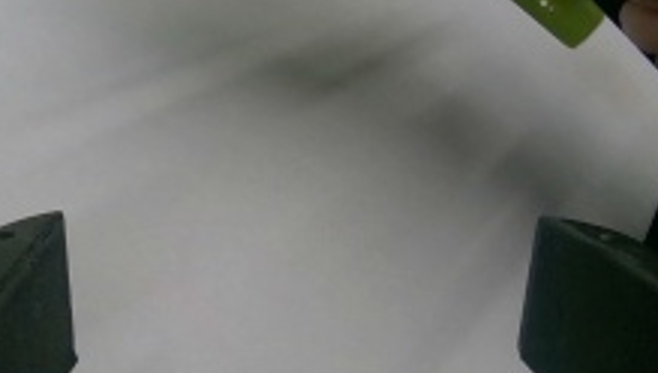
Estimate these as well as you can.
[request] In this picture, how far from the camera is the spot at (127,302)? Roughly is fine.
[reply] The camera is 177 mm from the spot at (127,302).
[request] What's the length of the vector from the spot at (338,272) to the spot at (4,362)? Roughly is fine.
[reply] Looks like 172 mm.
[request] Which of these is closer to the viewer: the spot at (599,362) or the spot at (338,272)?
[reply] The spot at (599,362), it seems.
[request] What distance is the spot at (488,88) from the camera at? Roughly is fine.
[reply] Approximately 365 mm.
[request] how far the spot at (488,88) from the spot at (16,293)
Roughly is fine.
[reply] roughly 325 mm
[request] Compare the depth of the spot at (473,365) and the spot at (4,362); which is closer to the camera?
[reply] The spot at (4,362) is closer.
